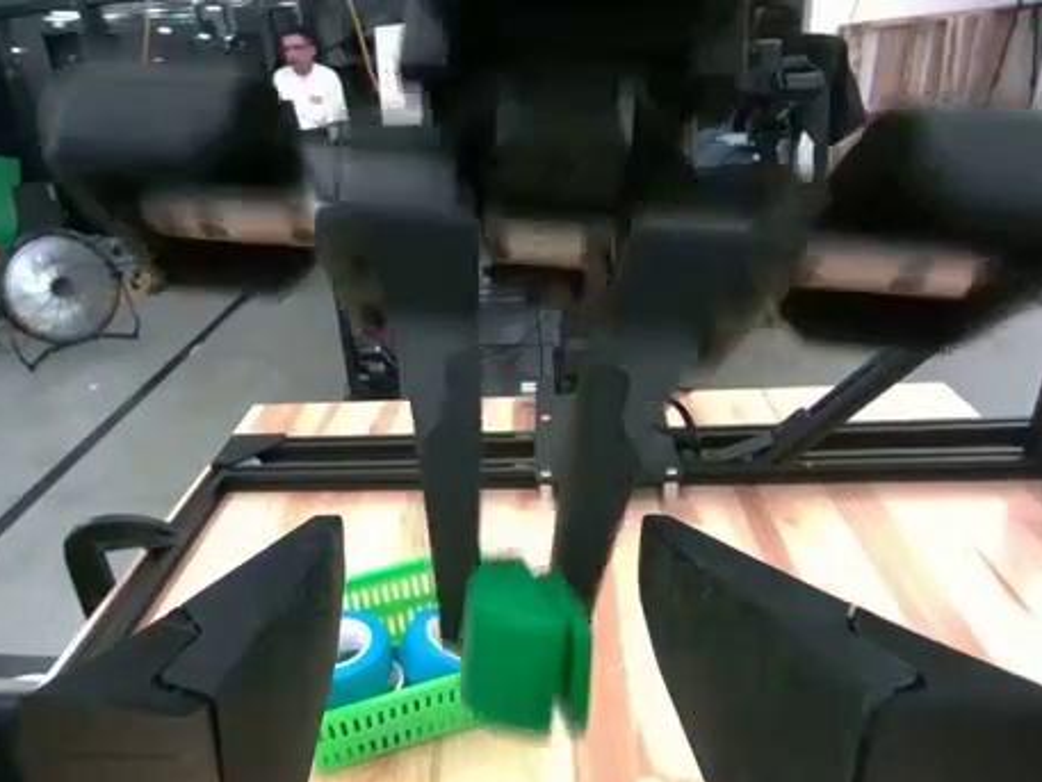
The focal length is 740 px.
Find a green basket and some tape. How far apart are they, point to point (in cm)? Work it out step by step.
Green basket: pixel (402, 719), depth ≈ 41.9 cm
Tape: pixel (420, 637), depth ≈ 45.4 cm
Difference in the image plane ≈ 3.8 cm
Depth difference = 45.4 - 41.9 = 3.5 cm
Straight-line distance = √(difference in the image plane² + depth difference²) = √(3.8² + 3.5²) = 5.2 cm
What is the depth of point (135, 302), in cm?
438.1
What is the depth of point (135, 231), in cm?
15.6
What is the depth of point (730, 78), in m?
0.14
